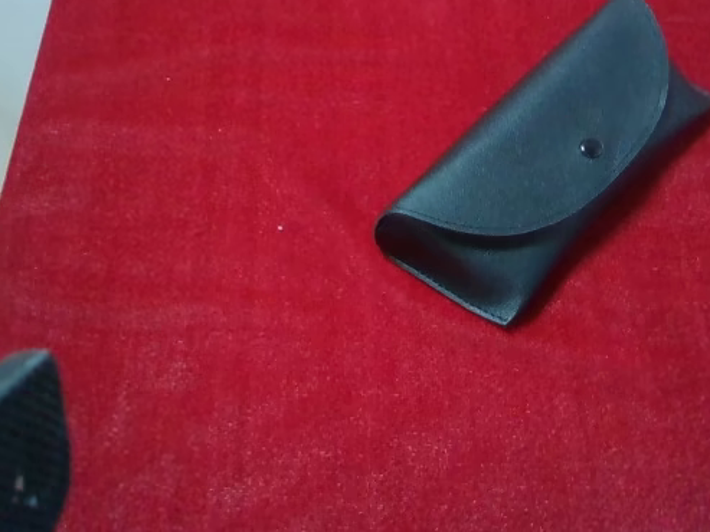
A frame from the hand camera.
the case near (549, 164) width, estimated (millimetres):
66
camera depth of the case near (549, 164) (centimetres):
38
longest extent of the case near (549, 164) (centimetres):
16
